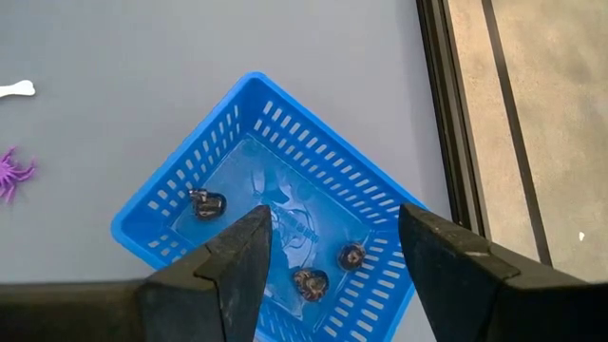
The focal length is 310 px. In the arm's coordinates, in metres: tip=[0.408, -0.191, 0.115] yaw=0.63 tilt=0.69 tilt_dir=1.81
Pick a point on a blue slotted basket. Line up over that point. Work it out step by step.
Blue slotted basket: at (238, 125)
Where the gripper would land: (268, 240)
Gap right in the picture ≈ -0.028 m
Gap up in the picture ≈ 0.072 m
Picture right, in the arm's axes = (cos(yaw), sin(yaw)) = (cos(0.63), sin(0.63)) = (0.808, 0.589)
Picture up, in the arm's axes = (-sin(yaw), cos(yaw)) = (-0.589, 0.808)
Move = gap right · picture right + gap up · picture up = -0.028 · (0.808, 0.589) + 0.072 · (-0.589, 0.808) = (-0.065, 0.042) m
New position = tip + move = (0.408, -0.191) + (-0.065, 0.042) = (0.343, -0.149) m
Length of the move = √((-0.065)² + 0.042²) = 0.077 m
Lined up already (within 0.02 m)? 0.077 ≥ 0.02, so no
